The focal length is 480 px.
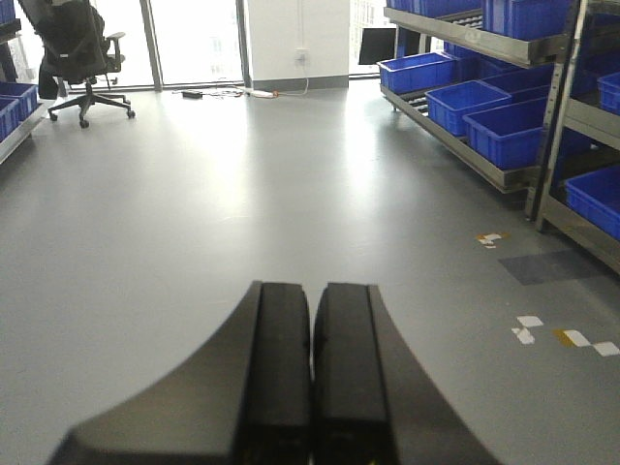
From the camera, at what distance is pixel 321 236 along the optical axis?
202.4 cm

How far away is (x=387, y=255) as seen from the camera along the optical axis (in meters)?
1.895

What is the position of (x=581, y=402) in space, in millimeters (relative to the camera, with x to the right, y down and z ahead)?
(751, 497, 1274)

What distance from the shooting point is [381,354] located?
9.4 cm

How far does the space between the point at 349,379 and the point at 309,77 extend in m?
4.330

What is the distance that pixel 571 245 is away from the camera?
6.368 ft

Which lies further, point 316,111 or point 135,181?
point 316,111

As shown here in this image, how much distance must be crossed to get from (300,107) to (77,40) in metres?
1.620

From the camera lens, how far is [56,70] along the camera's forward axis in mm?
3391

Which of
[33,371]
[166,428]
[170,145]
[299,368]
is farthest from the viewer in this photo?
[170,145]

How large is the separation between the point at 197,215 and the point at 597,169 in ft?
5.800

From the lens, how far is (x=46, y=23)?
3.225 meters

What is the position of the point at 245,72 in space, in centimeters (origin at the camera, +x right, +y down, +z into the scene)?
(-44.8, -125.8, 431.9)

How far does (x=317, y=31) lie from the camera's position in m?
4.088

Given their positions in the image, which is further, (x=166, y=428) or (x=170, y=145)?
(x=170, y=145)

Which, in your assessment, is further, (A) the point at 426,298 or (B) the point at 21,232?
(B) the point at 21,232

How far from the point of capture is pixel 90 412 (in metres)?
1.259

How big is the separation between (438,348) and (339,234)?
0.704m

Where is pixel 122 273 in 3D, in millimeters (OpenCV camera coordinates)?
(-648, 228, 1820)

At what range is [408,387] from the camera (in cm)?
8.4

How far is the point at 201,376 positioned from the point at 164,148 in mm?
3060

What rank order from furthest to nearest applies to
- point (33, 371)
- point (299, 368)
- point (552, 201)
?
point (552, 201) → point (33, 371) → point (299, 368)

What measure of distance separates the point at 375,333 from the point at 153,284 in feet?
5.742
